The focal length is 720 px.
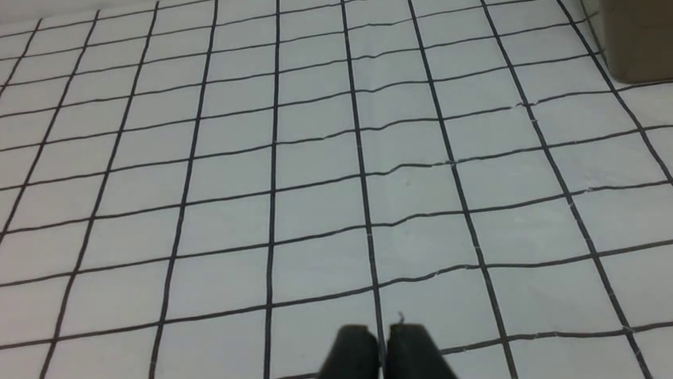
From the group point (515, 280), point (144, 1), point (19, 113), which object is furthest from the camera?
point (144, 1)

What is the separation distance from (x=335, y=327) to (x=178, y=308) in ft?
0.24

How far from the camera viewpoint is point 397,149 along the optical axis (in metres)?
0.39

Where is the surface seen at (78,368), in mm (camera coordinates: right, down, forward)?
(-109, 75, 307)

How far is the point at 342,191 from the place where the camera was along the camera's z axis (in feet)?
1.20

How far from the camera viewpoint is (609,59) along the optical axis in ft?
1.28

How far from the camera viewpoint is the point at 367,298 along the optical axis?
309 mm

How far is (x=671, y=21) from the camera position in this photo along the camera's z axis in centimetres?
35.7

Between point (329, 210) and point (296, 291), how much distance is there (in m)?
0.05

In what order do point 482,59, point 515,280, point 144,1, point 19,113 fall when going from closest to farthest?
point 515,280
point 482,59
point 19,113
point 144,1

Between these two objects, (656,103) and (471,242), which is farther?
(656,103)

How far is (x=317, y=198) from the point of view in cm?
36.6

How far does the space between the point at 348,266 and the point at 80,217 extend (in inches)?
6.04

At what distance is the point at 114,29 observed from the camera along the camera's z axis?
1.809 ft

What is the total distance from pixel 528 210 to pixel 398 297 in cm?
7.9

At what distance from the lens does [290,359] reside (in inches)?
11.50

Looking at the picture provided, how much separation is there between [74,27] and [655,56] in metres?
0.42

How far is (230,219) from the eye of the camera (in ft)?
1.19

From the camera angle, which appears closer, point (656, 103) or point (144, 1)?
point (656, 103)

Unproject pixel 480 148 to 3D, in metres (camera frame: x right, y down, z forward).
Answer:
(0.076, -0.021, 0.375)

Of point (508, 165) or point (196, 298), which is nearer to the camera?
point (196, 298)

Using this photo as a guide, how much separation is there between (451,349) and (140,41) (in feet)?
1.16

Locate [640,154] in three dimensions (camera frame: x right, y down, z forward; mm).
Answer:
(150, -17, 350)
